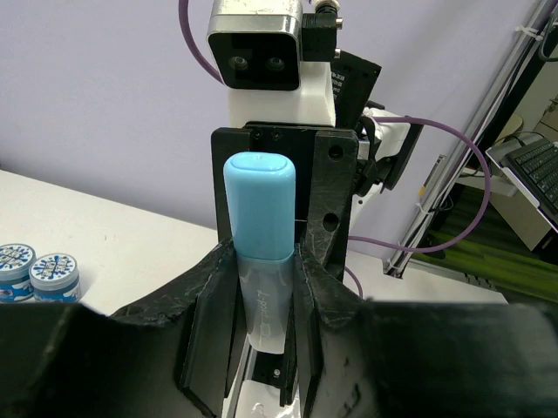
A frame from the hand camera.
Guess how far the spot at <452, 70> is from the lens. Roughly is fine.
Answer: roughly 0.60 meters
Guess how far the spot at <61, 265> is from the lens. Roughly is fine.
Answer: roughly 0.53 meters
Guess how far the spot at <455, 266> is from the lens. Roughly is fine.
Answer: roughly 2.41 meters
Guess how far the spot at <57, 225> is from the lens. Roughly is fine.
Answer: roughly 0.69 meters
Guess how far the spot at <427, 19> is from the lens. Roughly is fine.
Answer: roughly 0.57 meters
Guess how far the spot at <472, 133> is from the lens. Roughly is fine.
Answer: roughly 0.63 meters
What depth does the camera see the spot at <466, 99> at? Roughly is fine.
Answer: roughly 0.62 meters
